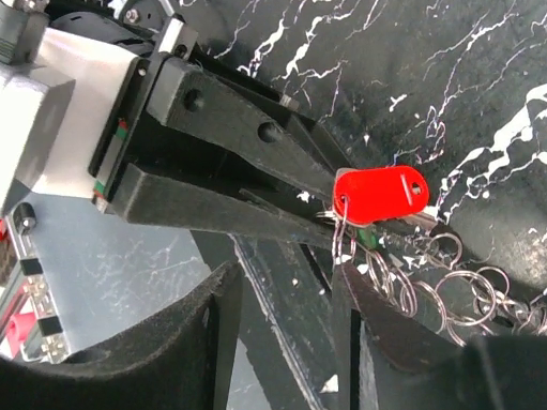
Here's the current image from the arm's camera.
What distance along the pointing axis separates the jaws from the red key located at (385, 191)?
Something like 5.4cm.

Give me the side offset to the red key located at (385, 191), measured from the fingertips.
Close to 4.2cm to the right.

